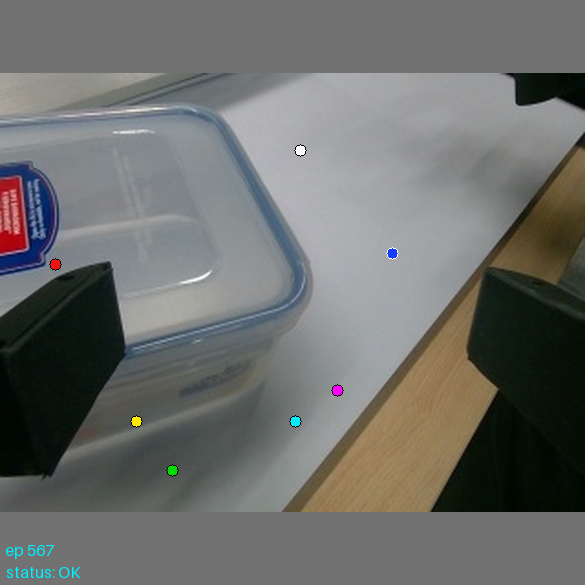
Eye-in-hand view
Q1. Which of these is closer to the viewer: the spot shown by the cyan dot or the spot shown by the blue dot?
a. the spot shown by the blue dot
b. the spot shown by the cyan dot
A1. b.

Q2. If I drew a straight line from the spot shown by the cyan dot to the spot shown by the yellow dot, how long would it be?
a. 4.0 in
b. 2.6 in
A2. b.

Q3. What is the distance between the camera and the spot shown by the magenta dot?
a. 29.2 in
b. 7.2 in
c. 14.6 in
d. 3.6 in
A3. b.

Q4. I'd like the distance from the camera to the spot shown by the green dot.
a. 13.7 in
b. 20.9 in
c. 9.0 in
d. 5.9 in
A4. d.

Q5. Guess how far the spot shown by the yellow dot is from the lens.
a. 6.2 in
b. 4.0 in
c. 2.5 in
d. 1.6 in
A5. a.

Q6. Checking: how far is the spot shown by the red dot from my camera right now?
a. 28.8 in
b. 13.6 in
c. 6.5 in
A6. c.

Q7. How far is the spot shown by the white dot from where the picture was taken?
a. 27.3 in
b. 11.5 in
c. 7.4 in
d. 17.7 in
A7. b.

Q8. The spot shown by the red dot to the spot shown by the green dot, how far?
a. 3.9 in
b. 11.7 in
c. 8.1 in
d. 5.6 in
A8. a.

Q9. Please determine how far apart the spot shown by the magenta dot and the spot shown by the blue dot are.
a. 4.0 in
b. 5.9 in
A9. a.

